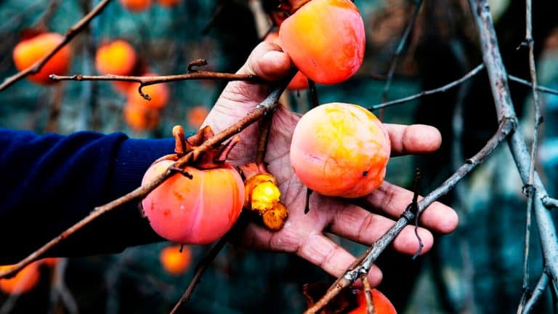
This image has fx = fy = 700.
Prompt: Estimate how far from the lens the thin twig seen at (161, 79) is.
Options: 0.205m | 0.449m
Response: 0.449m

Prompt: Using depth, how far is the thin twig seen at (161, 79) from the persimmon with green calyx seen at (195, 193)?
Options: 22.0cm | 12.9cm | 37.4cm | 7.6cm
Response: 7.6cm

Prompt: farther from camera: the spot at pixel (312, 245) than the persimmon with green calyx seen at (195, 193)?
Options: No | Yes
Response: Yes

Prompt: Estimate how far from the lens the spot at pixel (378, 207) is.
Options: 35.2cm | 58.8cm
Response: 58.8cm

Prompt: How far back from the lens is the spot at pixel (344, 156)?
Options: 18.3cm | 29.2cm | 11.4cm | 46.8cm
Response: 46.8cm

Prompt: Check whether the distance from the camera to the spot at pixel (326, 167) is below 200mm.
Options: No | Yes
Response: No

